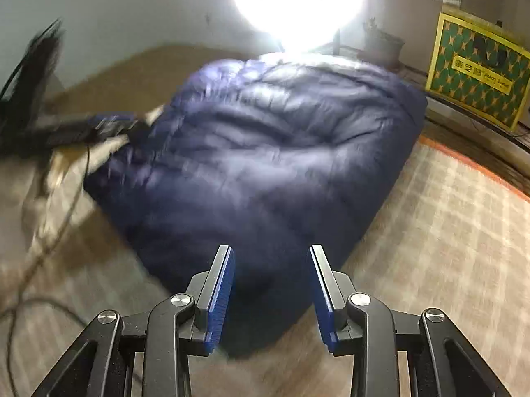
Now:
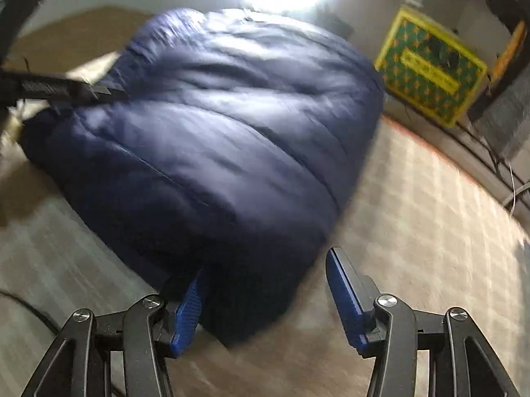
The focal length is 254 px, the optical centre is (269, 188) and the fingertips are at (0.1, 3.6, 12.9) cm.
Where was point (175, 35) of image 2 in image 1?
[212, 89]
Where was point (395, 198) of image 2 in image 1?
[423, 229]
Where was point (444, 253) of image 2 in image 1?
[470, 286]
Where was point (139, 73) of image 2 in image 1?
[179, 127]
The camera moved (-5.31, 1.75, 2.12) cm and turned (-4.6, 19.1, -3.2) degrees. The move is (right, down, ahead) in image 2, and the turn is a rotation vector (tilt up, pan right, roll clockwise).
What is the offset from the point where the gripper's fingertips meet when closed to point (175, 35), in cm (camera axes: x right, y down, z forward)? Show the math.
In image 1: (212, 89)
Lens distortion: too large to triangulate
Estimated depth ≈ 24.4 cm
Right of the camera ≈ -11.0 cm
Down from the camera ≈ -18.0 cm
Offset = (right, down, depth) - fingertips = (-11.0, -18.0, 24.4) - (0.1, 3.6, 12.9) = (-11.1, -21.6, 11.5) cm
Between the fingers? no
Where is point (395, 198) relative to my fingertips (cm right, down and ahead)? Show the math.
In image 1: (423, 229)
Lens distortion: too large to triangulate
Estimated depth ≈ 21.7 cm
Right of the camera ≈ 11.8 cm
Down from the camera ≈ 1.0 cm
Offset = (right, down, depth) - fingertips = (11.8, 1.0, 21.7) - (0.1, 3.6, 12.9) = (11.7, -2.6, 8.8) cm
Between the fingers? no
